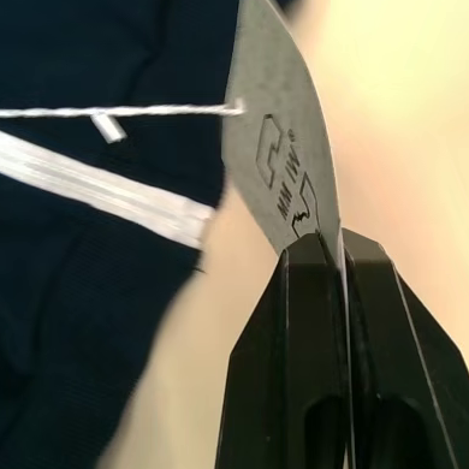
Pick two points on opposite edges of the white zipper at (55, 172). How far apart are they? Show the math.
Real span: about 1.4 cm
Edges: (48, 191), (62, 155)
Span in pixels = sqrt((62 - 48)^2 + (191 - 155)^2) = 39 px
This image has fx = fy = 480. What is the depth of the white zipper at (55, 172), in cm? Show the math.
Distance from the camera = focal length * real span / span in pixels = 480 * 1.4 / 39 = 17.2 cm
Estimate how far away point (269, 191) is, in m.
0.124
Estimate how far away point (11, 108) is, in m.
0.179
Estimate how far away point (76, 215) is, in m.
0.168
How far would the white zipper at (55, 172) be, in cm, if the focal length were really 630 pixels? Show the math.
Distance from the camera = focal length * real span / span in pixels = 630 * 1.4 / 39 = 22.6 cm
